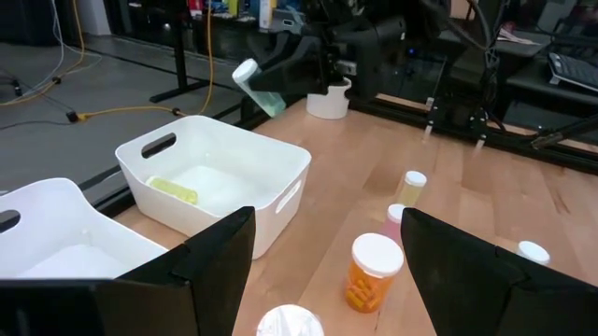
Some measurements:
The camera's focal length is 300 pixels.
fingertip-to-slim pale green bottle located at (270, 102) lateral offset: 1.8 inches left.
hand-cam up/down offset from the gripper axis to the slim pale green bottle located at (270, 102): 0.5 inches up.
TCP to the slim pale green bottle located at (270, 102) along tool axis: 9.4 inches.
